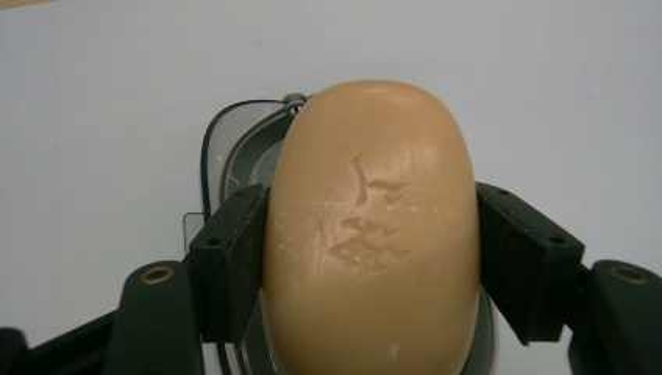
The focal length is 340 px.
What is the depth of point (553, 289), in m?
0.068
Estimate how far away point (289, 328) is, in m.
0.077
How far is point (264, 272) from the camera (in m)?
0.086
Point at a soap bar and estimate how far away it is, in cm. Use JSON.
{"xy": [370, 283], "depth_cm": 7.5}
